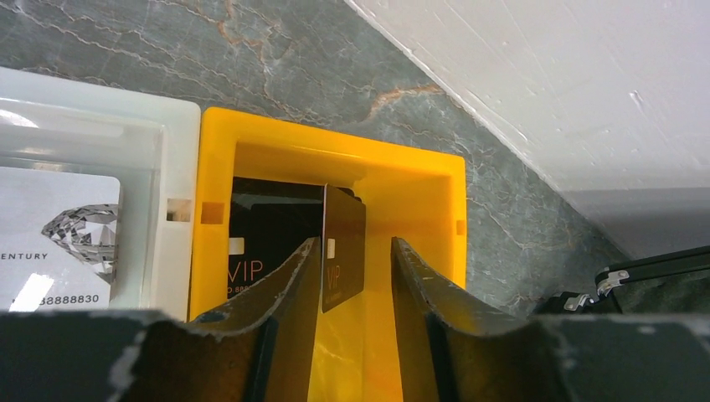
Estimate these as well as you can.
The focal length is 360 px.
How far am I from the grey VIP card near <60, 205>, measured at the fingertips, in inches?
4.5 in
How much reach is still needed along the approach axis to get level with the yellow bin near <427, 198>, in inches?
1.4 in
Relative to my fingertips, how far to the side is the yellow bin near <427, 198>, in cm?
3.5 cm to the right
